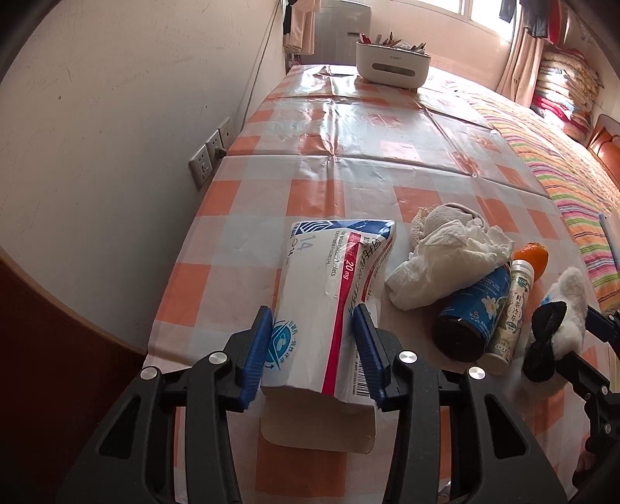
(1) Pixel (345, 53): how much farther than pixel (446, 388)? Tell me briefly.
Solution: 126.3 centimetres behind.
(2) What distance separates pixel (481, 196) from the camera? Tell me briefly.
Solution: 24.5 centimetres, roughly.
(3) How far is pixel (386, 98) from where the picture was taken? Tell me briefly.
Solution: Maybe 43.3 centimetres.
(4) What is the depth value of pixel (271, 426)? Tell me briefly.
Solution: Somewhere near 10.3 centimetres.
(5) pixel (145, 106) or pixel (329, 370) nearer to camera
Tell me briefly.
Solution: It looks like pixel (329, 370) is nearer.
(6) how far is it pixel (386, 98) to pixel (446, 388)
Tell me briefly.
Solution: Looks like 55.7 centimetres.
